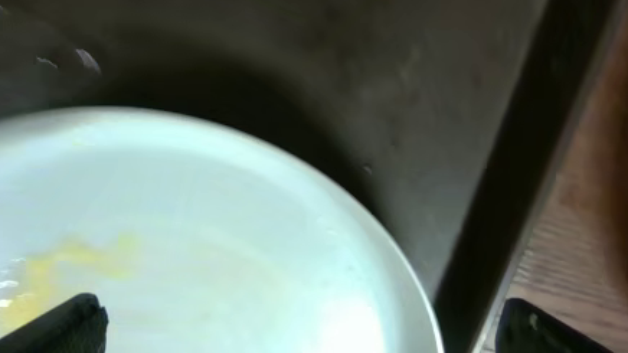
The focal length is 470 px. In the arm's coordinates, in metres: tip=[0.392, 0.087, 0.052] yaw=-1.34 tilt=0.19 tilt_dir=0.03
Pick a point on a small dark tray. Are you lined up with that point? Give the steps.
Small dark tray: pixel (368, 23)
Spot straight below the gripper: (292, 218)
Gap right in the picture ≈ 0.021 m
Gap up in the picture ≈ 0.060 m
Picture right, in the arm's axes = (cos(yaw), sin(yaw)) = (cos(-1.34), sin(-1.34)) = (0.229, -0.973)
Picture up, in the arm's axes = (-sin(yaw), cos(yaw)) = (0.973, 0.229)
Move = gap right × picture right + gap up × picture up = 0.021 × (0.229, -0.973) + 0.060 × (0.973, 0.229) = (0.063, -0.007) m
Goal = tip + move = (0.392, 0.087) + (0.063, -0.007) = (0.455, 0.080) m
Distance to move = √(0.063² + (-0.007)²) = 0.063 m
Lined up (within 0.02 m)? 0.063 ≥ 0.02, so no
